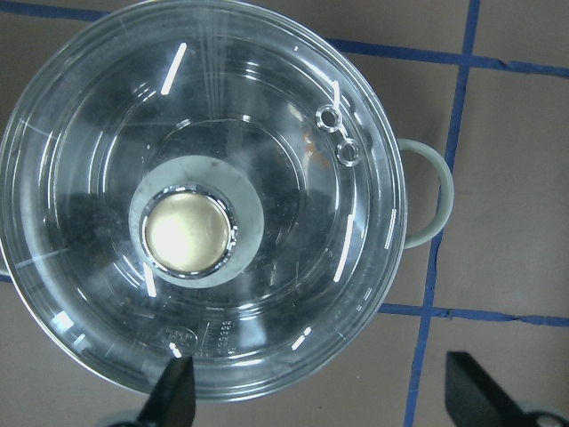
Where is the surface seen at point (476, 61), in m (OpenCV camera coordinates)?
(0.168, -0.135, 0.371)

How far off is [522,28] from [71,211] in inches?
15.77

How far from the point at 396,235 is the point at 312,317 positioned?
0.079m

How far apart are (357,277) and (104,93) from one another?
200 millimetres

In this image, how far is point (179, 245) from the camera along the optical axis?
0.187 metres

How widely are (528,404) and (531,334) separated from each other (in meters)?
0.078

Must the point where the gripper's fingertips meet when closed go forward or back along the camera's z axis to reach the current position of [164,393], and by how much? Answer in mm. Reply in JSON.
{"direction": "back", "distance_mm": 42}

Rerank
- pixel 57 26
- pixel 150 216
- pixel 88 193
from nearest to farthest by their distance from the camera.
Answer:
pixel 150 216, pixel 88 193, pixel 57 26

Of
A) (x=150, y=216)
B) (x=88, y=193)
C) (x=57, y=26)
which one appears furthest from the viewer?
(x=57, y=26)

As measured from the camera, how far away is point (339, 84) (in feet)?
0.823

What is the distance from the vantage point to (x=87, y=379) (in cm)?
40.1

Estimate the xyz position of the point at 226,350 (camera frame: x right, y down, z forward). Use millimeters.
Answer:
(-43, 94, 278)

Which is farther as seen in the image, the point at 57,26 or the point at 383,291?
the point at 57,26

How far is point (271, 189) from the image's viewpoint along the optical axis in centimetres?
33.0

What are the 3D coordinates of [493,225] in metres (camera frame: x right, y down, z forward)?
(0.197, 0.014, 0.396)

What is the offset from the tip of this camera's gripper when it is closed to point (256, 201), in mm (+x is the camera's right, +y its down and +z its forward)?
(-28, -65, 48)

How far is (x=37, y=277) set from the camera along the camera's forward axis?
0.246 meters

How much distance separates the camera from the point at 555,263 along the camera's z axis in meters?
0.405

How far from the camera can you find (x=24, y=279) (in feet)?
0.791

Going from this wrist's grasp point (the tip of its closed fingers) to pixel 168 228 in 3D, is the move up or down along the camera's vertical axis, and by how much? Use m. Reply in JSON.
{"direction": "up", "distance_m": 0.052}

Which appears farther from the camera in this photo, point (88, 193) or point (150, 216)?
point (88, 193)

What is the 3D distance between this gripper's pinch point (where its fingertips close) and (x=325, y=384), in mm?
279

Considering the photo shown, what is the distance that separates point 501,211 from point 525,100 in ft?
0.344

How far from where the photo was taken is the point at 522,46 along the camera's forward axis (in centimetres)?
37.1

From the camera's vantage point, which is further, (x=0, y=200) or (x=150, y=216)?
(x=0, y=200)

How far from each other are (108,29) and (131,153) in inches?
3.59

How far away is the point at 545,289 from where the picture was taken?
0.408 m
